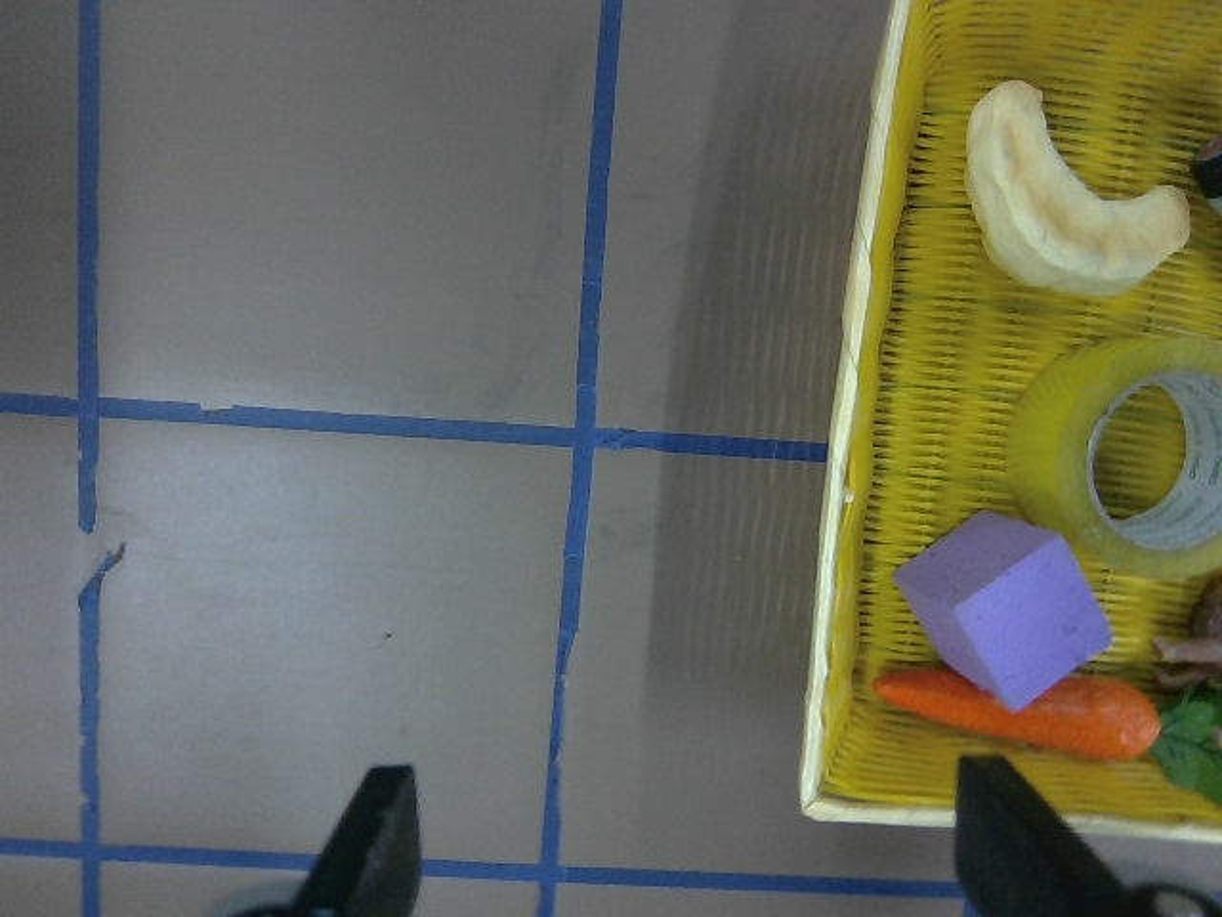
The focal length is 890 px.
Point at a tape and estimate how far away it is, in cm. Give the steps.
Position in the image: (1173, 539)
Endpoints: (1115, 341), (1115, 570)
Apparent size = 570 - 341 = 229 px
Real size ~ 10.5 cm
Distance = focal length * real size / apparent size = 890 * 10.5 / 229 = 40.8 cm
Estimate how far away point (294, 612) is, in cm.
45.0
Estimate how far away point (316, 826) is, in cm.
46.8
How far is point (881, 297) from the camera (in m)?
0.40
